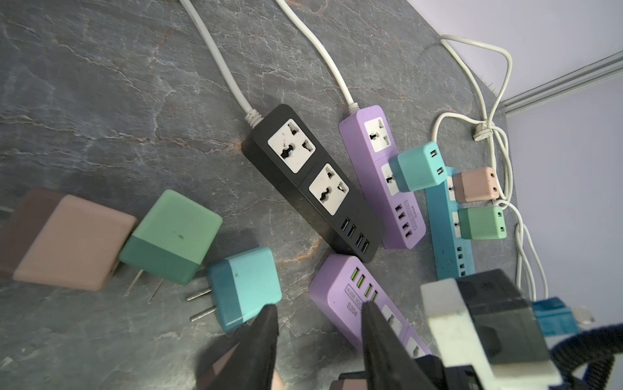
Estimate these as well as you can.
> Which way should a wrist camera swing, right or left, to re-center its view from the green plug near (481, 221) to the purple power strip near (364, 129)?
left
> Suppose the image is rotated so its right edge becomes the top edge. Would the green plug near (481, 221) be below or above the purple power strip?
above
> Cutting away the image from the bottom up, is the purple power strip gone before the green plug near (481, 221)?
no
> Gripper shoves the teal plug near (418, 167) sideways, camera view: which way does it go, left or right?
right
